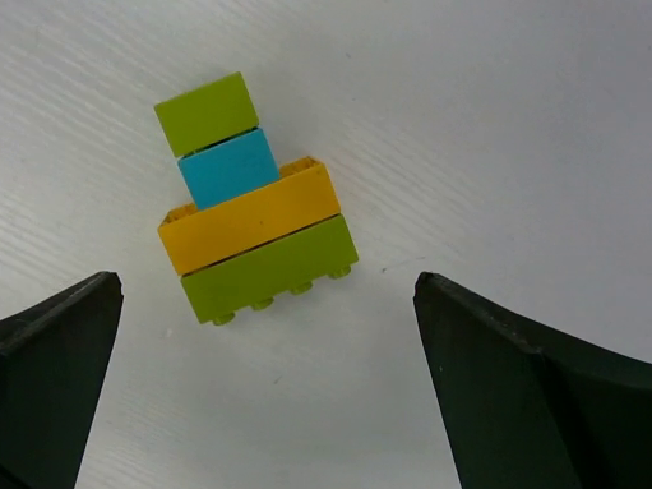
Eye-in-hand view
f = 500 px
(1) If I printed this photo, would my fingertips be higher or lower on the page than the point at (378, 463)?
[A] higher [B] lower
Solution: [A]
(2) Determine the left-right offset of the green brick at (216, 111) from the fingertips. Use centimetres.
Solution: 1.7 centimetres to the left
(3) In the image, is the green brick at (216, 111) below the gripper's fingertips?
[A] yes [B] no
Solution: [B]
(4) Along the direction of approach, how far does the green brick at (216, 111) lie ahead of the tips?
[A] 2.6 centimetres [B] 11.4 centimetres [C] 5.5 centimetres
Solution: [C]
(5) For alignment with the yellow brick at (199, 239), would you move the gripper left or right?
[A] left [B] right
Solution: [A]
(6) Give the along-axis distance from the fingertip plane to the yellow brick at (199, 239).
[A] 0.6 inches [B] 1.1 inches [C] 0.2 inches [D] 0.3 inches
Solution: [B]
